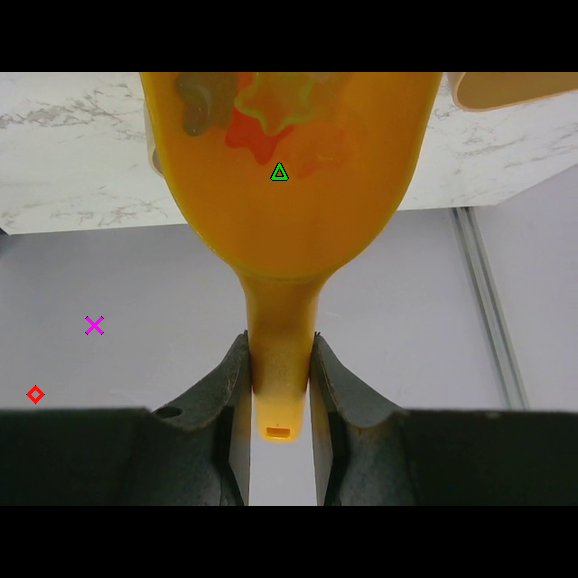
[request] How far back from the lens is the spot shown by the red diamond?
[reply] 41.0 centimeters.
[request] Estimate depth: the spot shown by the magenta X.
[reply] 44.0 centimeters.
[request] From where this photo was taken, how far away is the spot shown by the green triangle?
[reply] 8.6 centimeters.
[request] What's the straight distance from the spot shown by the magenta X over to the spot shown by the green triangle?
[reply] 43.4 centimeters.
